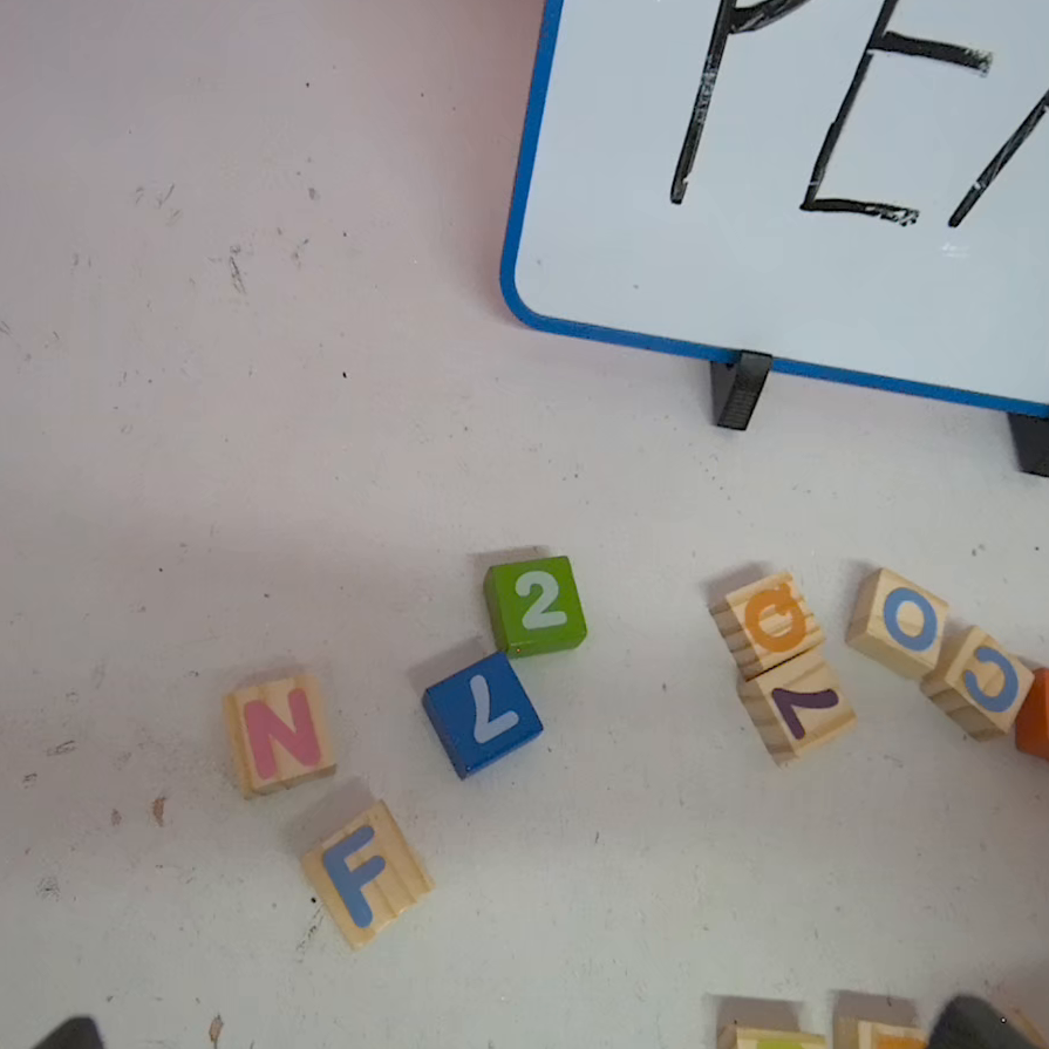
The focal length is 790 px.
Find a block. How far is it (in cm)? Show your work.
Pixel: (486, 721)
Opposite edges: (438, 736), (525, 691)
Size in pixels = √((525 - 438)² + (736 - 691)²) = 98 px
Real size ≈ 3.1 cm
Depth = focal length × real size / size in pixels = 790 × 3.1 / 98 = 25.0 cm
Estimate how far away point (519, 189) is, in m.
0.280
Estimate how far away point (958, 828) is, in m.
0.289
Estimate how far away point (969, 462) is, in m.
0.352
